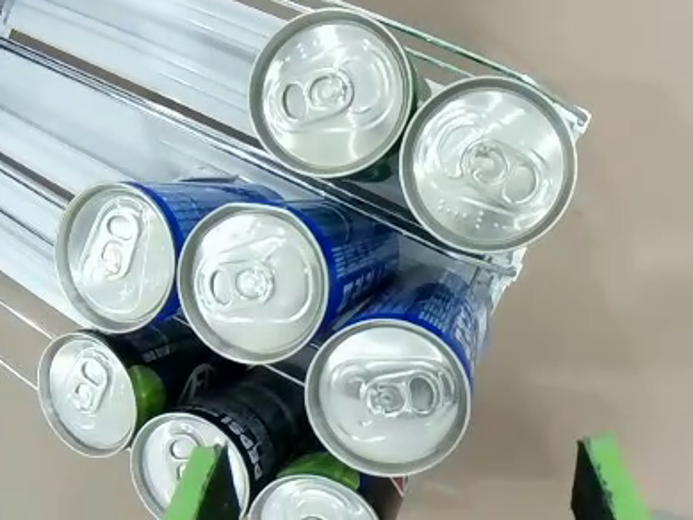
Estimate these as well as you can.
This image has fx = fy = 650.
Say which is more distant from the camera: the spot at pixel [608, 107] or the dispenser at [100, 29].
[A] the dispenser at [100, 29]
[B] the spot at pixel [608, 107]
A
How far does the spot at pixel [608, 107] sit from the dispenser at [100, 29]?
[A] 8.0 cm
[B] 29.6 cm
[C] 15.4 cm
B
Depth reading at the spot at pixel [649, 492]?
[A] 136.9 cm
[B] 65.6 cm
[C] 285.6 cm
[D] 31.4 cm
D
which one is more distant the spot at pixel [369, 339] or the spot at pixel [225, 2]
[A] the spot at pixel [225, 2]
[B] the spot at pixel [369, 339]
A
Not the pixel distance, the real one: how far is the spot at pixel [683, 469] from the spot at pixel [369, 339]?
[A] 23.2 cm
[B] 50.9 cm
A
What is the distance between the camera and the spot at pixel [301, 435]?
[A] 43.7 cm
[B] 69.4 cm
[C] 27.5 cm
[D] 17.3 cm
C
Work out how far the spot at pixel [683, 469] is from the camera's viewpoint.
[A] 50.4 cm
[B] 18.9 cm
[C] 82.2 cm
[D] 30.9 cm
D
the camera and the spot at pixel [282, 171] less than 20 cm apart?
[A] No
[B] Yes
A
